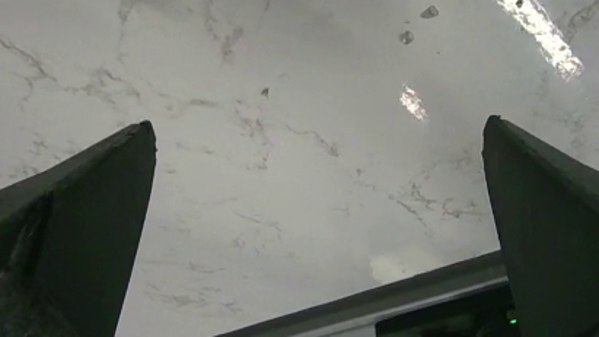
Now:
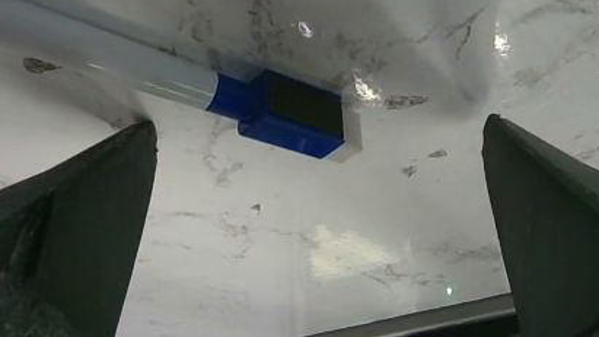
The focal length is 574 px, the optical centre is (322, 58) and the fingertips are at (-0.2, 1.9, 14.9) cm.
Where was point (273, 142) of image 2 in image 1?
out of view
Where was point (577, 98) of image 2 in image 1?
out of view
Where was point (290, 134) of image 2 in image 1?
out of view
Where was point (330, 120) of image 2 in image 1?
out of view
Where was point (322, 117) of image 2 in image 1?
out of view
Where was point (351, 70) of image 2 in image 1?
out of view
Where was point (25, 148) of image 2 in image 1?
[48, 11]
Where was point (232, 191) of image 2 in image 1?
[239, 69]
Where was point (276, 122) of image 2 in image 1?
out of view
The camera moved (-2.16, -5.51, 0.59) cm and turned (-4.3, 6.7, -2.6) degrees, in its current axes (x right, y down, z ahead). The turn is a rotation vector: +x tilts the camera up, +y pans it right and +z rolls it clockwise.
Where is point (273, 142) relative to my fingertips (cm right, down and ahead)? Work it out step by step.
Same point in image 1: out of view, so can't triangulate
Estimated depth ≈ 13.3 cm
Right of the camera = (x − centre x) × depth ÷ focal length = (273 − 322) × 13.3 ÷ 574 = -1.1 cm
Down from the camera = (y − centre y) × depth ÷ focal length = (142 − 58) × 13.3 ÷ 574 = 1.9 cm
Offset = (right, down, depth) − fingertips = (-1.1, 1.9, 13.3) − (-0.2, 1.9, 14.9) = (-0.9, 0.0, -1.6) cm
If I closed now, would that point be between the fingertips? maybe
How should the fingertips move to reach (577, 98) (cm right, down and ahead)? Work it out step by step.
Same point in image 1: out of view, so can't triangulate
Estimated depth ≈ 15.3 cm
Right of the camera = (x − centre x) × depth ÷ focal length = (577 − 322) × 15.3 ÷ 574 = 6.8 cm
Down from the camera = (y − centre y) × depth ÷ focal length = (98 − 58) × 15.3 ÷ 574 = 1.1 cm
Offset = (right, down, depth) − fingertips = (6.8, 1.1, 15.3) − (-0.2, 1.9, 14.9) = (7.0, -0.8, 0.4) cm
If I closed now, would that point be between the fingertips? no
